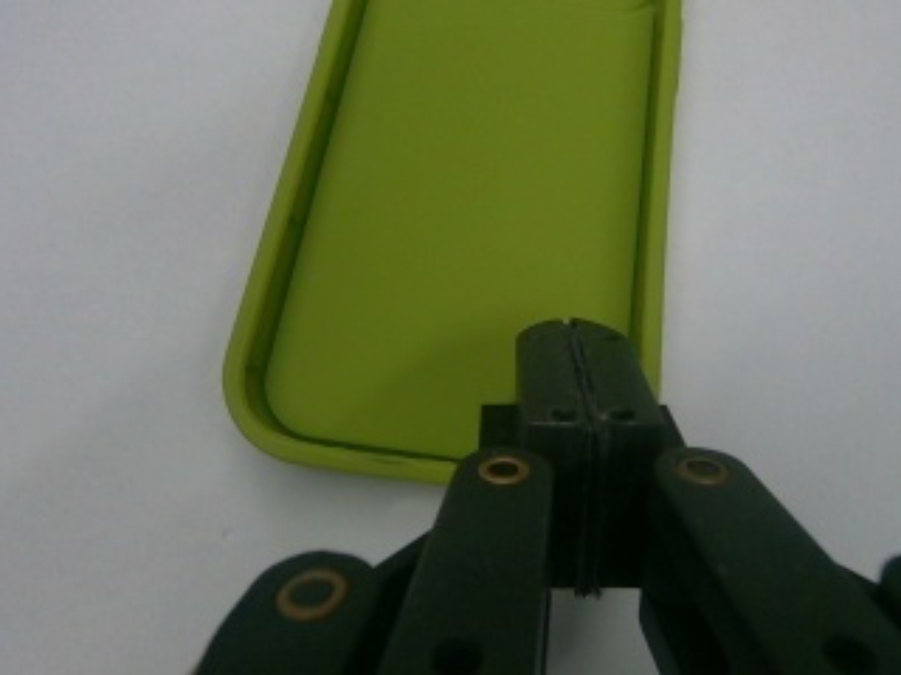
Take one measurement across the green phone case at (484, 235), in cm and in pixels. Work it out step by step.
Actual size ≈ 7.7 cm
Edges: (269, 221), (662, 247)
Size in the image = √((662 - 269)² + (247 - 221)²) = 394 px
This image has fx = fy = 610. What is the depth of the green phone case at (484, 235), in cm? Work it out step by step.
Distance = focal length × actual size / size in the image = 610 × 7.7 / 394 = 11.9 cm
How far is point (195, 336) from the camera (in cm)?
11.9
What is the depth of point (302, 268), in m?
0.115
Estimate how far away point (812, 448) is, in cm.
11.7
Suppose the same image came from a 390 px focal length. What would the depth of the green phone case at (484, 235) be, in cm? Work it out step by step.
Distance = focal length × actual size / size in the image = 390 × 7.7 / 394 = 7.6 cm
